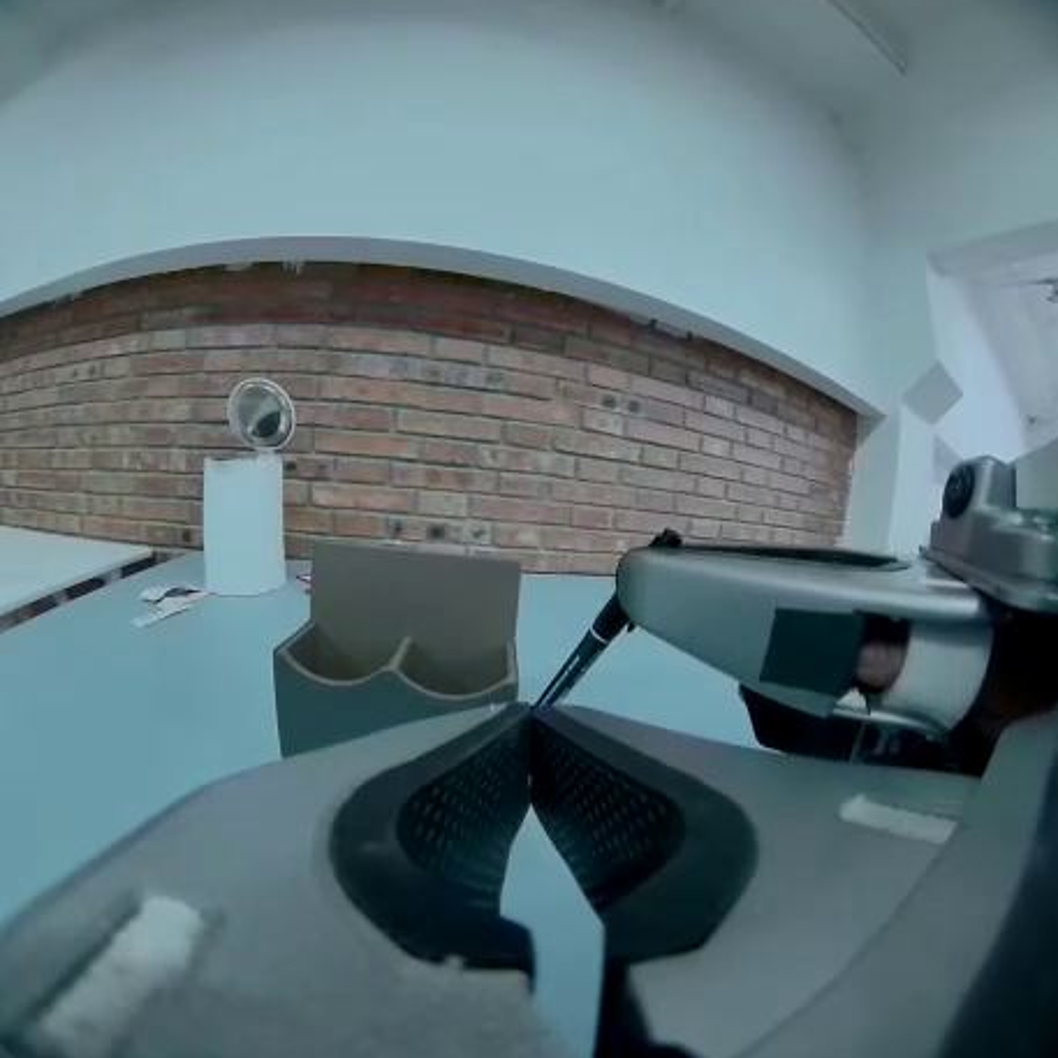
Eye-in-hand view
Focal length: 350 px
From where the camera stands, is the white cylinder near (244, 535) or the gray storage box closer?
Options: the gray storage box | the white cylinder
the gray storage box
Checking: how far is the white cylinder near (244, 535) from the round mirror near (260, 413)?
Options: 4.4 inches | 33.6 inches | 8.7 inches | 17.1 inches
8.7 inches
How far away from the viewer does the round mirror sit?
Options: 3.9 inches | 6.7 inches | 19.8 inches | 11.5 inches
19.8 inches
